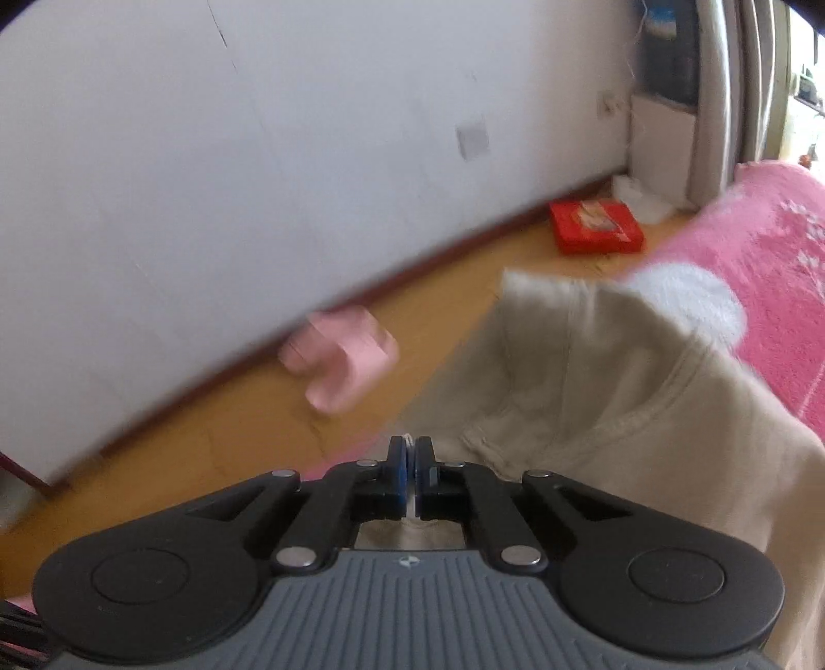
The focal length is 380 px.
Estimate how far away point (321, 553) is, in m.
0.056
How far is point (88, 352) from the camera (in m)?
0.692
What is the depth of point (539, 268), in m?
0.932
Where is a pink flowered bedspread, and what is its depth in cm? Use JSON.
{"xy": [720, 287], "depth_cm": 20.7}
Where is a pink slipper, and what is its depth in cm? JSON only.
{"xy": [316, 342], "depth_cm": 86.4}
